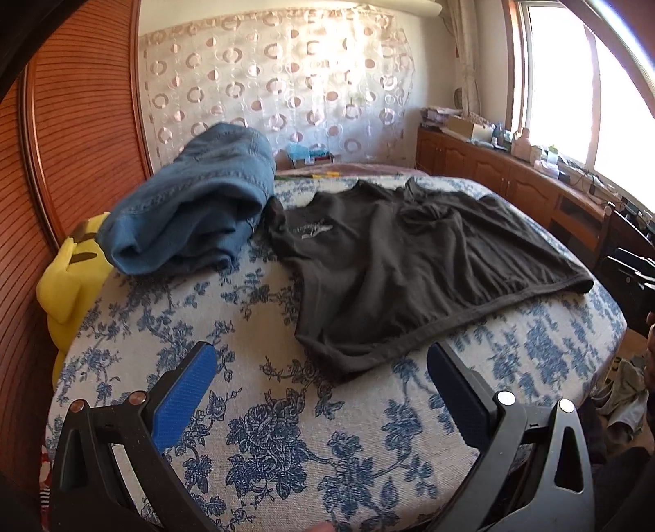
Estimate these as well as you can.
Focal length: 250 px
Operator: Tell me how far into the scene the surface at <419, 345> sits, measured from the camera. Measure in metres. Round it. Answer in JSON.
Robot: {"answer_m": 0.17}
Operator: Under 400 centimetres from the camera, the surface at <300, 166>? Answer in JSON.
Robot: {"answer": true}
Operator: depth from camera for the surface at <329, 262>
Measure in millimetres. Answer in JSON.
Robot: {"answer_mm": 241}
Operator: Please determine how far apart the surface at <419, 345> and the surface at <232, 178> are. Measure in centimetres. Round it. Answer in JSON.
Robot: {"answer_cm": 20}
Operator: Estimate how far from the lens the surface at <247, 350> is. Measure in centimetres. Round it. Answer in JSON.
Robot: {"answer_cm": 17}
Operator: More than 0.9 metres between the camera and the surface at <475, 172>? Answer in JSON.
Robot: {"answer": true}
